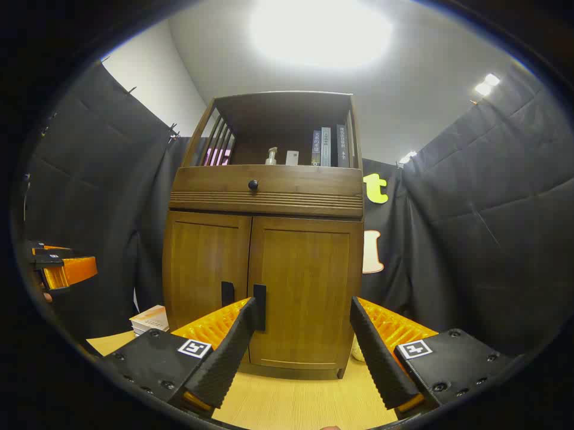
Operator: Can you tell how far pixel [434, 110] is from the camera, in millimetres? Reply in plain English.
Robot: From the viewpoint of this photo, pixel [434, 110] is 1255 millimetres away.
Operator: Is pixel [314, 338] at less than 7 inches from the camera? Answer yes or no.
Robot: no
